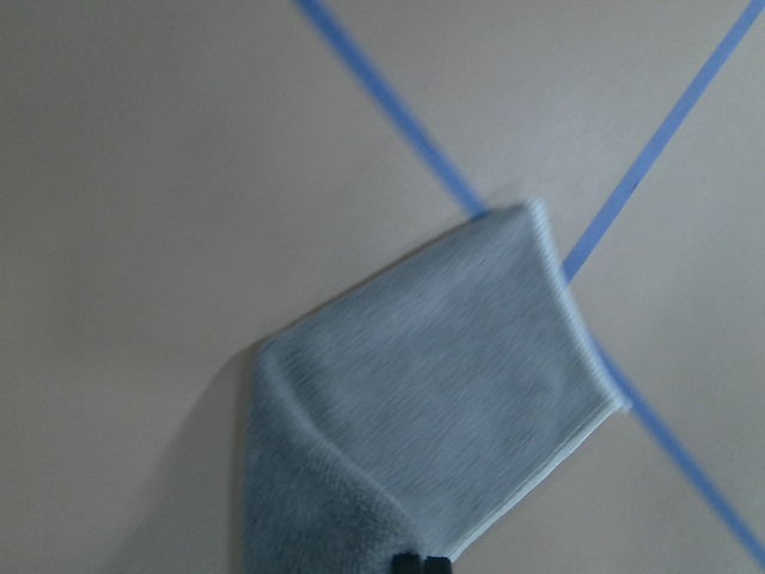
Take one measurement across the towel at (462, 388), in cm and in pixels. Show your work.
Physical span ≈ 19.1 cm
Edges: (244, 516), (581, 319)
Span in the image = √((581 − 244)² + (516 − 319)²) = 390 px
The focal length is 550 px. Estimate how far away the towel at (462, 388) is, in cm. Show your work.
Distance = focal length × physical span / span in the image = 550 × 19.1 / 390 = 26.9 cm
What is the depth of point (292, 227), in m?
0.236
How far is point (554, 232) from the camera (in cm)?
29.1
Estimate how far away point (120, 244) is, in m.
0.209
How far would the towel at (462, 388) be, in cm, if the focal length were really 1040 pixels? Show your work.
Distance = focal length × physical span / span in the image = 1040 × 19.1 / 390 = 50.9 cm
